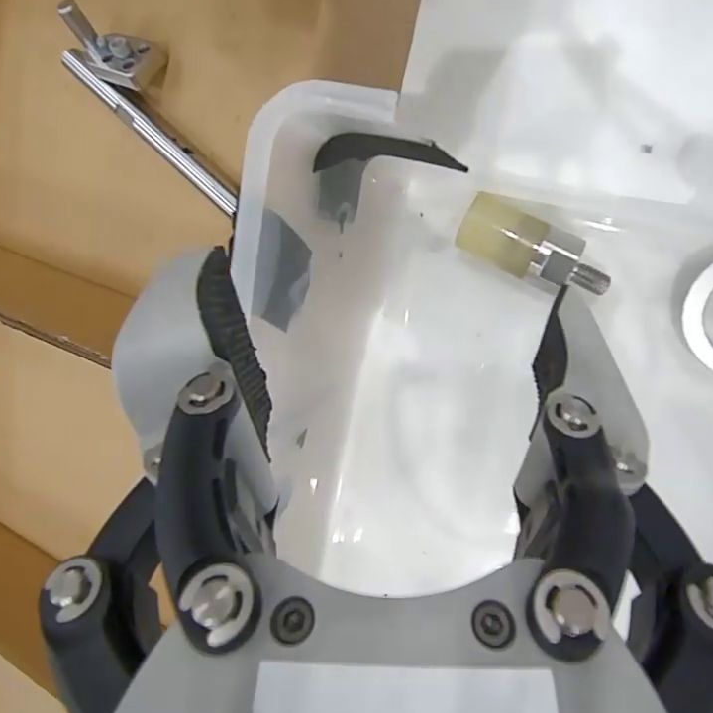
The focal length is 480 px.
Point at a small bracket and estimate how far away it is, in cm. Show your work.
Position in the image: (124, 55)
Endpoints: (69, 30), (160, 76)
Size in the image = sqrt((160 - 69)**2 + (76 - 30)**2) = 102 px
Physical size ~ 5.1 cm
Distance from the camera = focal length * physical size / size in the image = 480 * 5.1 / 102 = 24.0 cm
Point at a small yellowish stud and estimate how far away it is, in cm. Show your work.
Position in the image: (527, 246)
Endpoints: (464, 214), (608, 286)
Size in the image = sqrt((608 - 464)**2 + (286 - 214)**2) = 161 px
Physical size ~ 6.2 cm
Distance from the camera = focal length * physical size / size in the image = 480 * 6.2 / 161 = 18.5 cm
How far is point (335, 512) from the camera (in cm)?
24.7
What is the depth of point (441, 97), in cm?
20.5
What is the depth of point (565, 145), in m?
0.19
